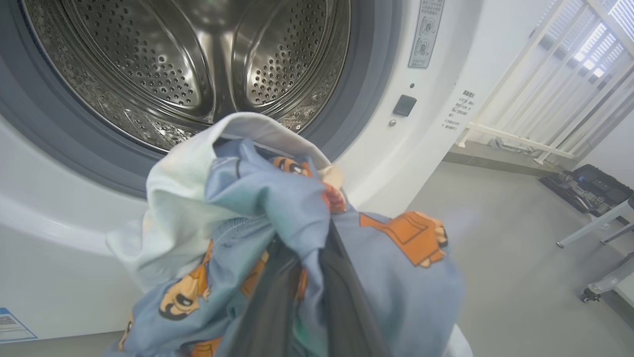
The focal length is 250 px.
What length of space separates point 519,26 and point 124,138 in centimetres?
40.5

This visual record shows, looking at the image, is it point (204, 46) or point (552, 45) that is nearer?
point (204, 46)

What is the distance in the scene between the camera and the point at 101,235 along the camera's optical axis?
0.256 meters

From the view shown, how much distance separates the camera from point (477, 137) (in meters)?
1.419

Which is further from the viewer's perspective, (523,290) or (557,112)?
(557,112)

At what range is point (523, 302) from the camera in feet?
2.413

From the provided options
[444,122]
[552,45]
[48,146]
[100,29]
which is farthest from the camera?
[552,45]

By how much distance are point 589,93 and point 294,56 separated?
73.13 inches

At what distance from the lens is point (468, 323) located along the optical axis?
2.050ft

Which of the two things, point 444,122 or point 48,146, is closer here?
point 48,146

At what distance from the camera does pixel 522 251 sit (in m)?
0.942

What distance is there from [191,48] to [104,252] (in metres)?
0.361

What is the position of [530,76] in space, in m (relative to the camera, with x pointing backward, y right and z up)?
(-1.201, 1.063, 0.504)

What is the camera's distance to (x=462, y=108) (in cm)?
27.3

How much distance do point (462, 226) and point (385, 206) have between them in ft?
2.457

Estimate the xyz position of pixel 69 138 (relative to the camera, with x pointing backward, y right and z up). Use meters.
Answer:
(-0.189, -0.197, 0.032)

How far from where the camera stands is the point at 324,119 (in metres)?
0.286

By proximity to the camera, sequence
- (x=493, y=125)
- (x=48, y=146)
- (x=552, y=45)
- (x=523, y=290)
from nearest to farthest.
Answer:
(x=48, y=146)
(x=523, y=290)
(x=552, y=45)
(x=493, y=125)

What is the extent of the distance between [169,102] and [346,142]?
39.3 cm

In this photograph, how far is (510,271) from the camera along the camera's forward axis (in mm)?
830

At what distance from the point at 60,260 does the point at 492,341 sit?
2.756 ft

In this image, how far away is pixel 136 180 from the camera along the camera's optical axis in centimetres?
23.4

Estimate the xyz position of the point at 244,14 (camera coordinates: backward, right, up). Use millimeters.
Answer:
(-427, -127, 289)
